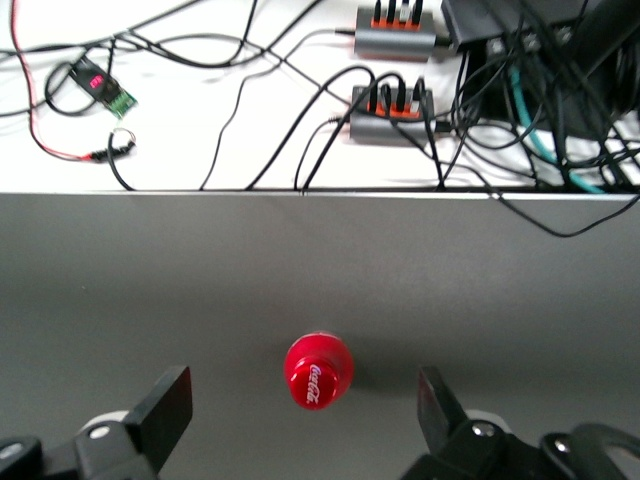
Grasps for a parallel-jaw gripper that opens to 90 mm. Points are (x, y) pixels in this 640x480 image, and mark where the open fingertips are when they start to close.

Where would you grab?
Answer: [[282, 344], [354, 397]]

